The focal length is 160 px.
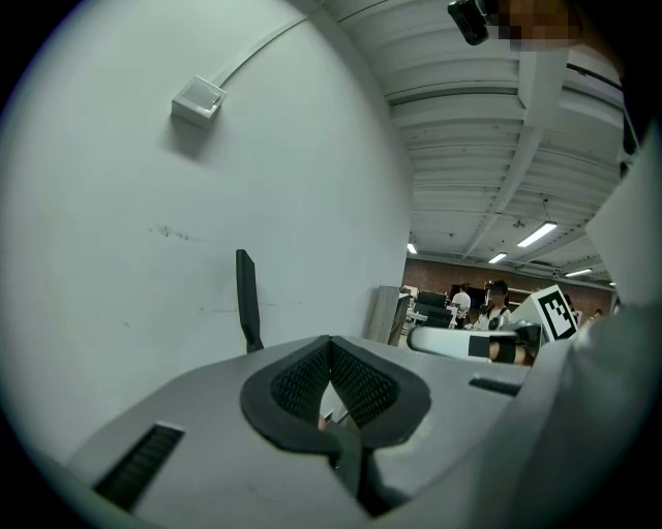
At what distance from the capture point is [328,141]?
50.1cm

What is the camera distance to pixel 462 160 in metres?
1.36

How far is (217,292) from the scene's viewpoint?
30.3 cm

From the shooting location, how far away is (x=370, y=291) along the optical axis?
101.0 centimetres

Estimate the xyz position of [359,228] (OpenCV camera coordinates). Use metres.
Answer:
(0.140, -0.178, 0.771)

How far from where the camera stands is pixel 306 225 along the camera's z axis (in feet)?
1.61

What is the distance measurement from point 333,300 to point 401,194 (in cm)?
129.0

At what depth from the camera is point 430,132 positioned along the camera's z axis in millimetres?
1165

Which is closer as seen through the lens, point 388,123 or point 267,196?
point 267,196

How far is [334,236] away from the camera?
2.024ft

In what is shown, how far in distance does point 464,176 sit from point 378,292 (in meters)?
2.11

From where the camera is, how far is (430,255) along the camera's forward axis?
5503 mm

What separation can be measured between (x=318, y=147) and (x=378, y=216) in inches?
23.72

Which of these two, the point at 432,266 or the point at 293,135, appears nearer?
the point at 293,135

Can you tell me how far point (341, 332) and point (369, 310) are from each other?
0.34 m

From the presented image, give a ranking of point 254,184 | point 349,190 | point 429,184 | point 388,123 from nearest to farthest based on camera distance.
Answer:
1. point 254,184
2. point 349,190
3. point 388,123
4. point 429,184

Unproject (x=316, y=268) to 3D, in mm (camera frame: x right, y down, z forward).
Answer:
(-56, 15, 557)
